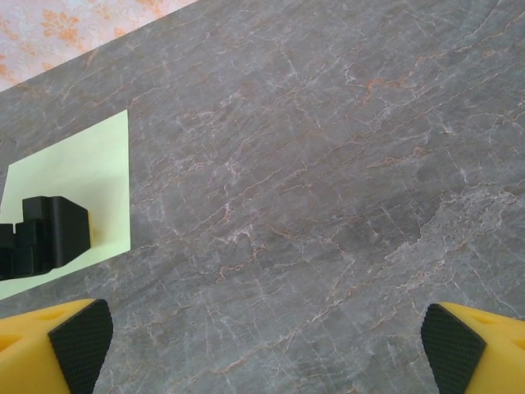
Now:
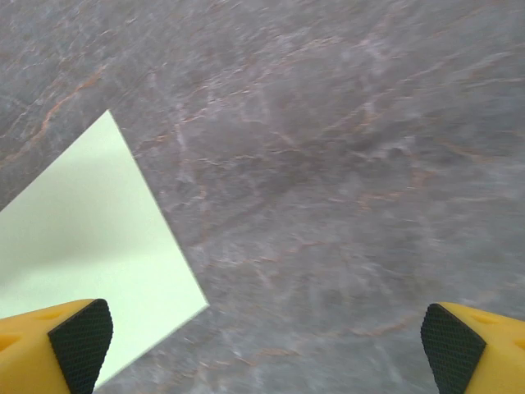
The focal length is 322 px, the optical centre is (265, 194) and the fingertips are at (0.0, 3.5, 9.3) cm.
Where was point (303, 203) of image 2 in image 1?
[184, 277]
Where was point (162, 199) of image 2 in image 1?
[85, 282]
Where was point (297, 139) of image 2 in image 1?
[181, 231]
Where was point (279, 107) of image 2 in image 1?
[171, 209]
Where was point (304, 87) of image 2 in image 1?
[188, 195]
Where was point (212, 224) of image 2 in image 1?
[119, 299]
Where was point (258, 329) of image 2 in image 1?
[146, 380]
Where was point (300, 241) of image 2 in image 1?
[179, 306]
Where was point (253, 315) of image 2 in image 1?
[142, 369]
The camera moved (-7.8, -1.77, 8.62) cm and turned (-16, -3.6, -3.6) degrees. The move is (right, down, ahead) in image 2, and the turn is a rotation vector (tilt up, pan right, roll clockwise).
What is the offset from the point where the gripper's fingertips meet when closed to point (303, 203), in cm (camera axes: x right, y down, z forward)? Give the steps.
Match in image 1: (184, 277)
Lens distortion: small
Without the rotation = (184, 277) rotated by (16, 3.6, 3.6) degrees = (205, 180)
Disparity in x = 205 - 303 = -98 px
Pixels from centre = 205 - 265 = -60 px
Depth = (focal length * move right - pixels from centre * move ahead) / disparity = (322 * (-7.8) - (-60) * 8.62) / (-98) = (-2511.6 - (-517.2)) / (-98) = -1994.4 / (-98) = 20.4 cm
Right of the camera = (x - centre x) * depth / focal length = (303 - 265) * 20.4 / 322 = 2.4 cm
Down from the camera = (y - centre y) * depth / focal length = (203 - 194) * 20.4 / 322 = 0.6 cm
From the fingertips = (right, down, depth) - fingertips = (2.4, 0.6, 20.4) - (0.0, 3.5, 9.3) = (2.4, -2.9, 11.1) cm
Between the fingers? no
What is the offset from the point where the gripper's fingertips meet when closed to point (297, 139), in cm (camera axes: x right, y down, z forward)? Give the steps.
Match in image 1: (181, 231)
Lens distortion: small
Without the rotation = (181, 231) rotated by (16, 3.6, 3.6) degrees = (202, 136)
Disparity in x = 202 - 297 = -95 px
Pixels from centre = 202 - 265 = -63 px
Depth = (focal length * move right - pixels from centre * move ahead) / disparity = (322 * (-7.8) - (-63) * 8.62) / (-95) = (-2511.6 - (-543.06)) / (-95) = -1968.54 / (-95) = 20.7 cm
Right of the camera = (x - centre x) * depth / focal length = (297 - 265) * 20.7 / 322 = 2.1 cm
Down from the camera = (y - centre y) * depth / focal length = (139 - 194) * 20.7 / 322 = -3.5 cm
From the fingertips = (right, down, depth) - fingertips = (2.1, -3.5, 20.7) - (0.0, 3.5, 9.3) = (2.1, -7.0, 11.4) cm
Between the fingers? no
